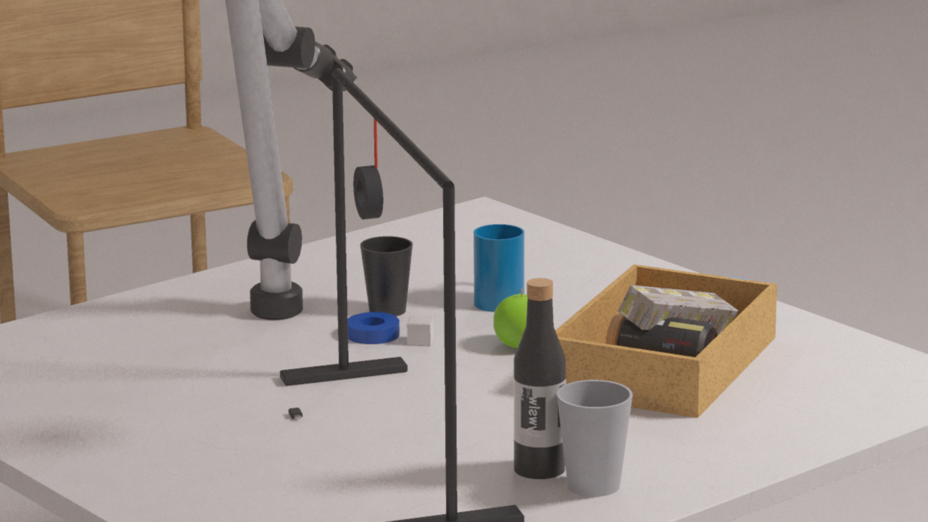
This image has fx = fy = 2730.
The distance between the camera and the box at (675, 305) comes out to 3.43 metres.
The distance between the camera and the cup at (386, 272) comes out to 3.64 metres.
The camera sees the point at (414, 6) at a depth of 7.17 metres.
